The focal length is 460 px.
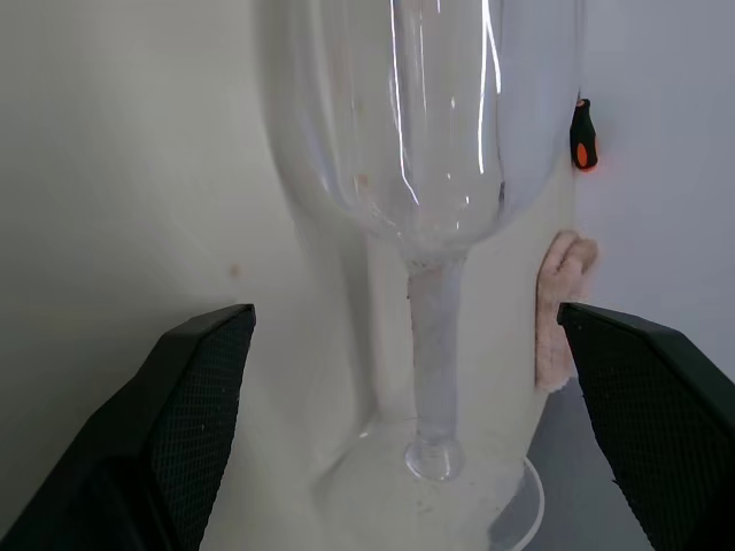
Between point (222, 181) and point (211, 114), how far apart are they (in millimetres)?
15

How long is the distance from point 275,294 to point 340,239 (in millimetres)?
33

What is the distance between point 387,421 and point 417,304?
7.3 cm

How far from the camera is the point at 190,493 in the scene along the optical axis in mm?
66

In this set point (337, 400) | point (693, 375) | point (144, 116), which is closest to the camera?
point (693, 375)

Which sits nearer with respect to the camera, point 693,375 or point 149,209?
point 693,375

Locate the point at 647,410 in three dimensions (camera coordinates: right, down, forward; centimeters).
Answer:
(4.5, 2.2, 7.1)

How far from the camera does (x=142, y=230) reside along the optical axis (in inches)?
3.55

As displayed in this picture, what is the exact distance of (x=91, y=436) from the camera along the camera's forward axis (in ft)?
0.189

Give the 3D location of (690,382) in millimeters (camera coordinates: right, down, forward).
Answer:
(47, 15, 64)

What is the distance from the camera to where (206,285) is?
105mm

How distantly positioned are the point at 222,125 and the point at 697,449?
0.108 m

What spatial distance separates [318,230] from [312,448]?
70mm

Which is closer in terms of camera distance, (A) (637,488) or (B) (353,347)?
(A) (637,488)

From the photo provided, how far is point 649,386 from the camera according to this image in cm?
7.1

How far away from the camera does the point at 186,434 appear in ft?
0.216

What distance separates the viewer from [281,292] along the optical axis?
0.127m

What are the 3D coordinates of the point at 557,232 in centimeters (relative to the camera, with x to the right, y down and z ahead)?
(20.5, -4.6, 47.3)

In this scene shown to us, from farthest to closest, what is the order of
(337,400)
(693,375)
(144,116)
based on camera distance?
1. (337,400)
2. (144,116)
3. (693,375)

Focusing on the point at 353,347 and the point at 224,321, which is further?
the point at 353,347

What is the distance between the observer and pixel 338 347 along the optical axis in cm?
15.4

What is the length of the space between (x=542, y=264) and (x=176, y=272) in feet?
1.277

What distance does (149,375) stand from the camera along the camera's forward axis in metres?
0.067
